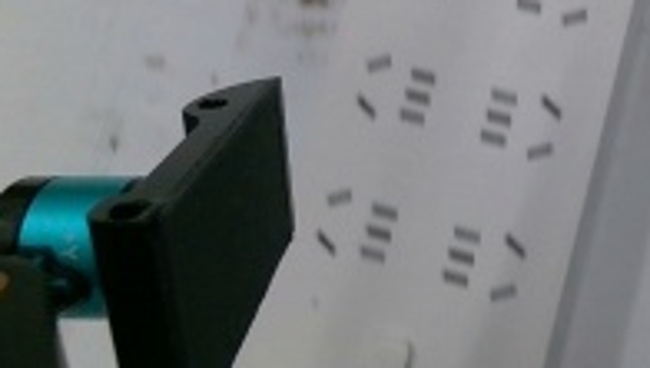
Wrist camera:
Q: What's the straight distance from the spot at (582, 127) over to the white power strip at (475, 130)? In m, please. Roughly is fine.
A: 0.03 meters
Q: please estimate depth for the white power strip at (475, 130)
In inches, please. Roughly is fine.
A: 8 inches
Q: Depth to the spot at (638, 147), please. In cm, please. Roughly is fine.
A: 22 centimeters
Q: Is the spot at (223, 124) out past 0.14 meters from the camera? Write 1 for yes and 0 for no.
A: 0
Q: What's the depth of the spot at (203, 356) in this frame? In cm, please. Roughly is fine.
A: 9 centimeters
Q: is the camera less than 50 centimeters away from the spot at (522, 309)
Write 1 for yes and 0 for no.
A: 1
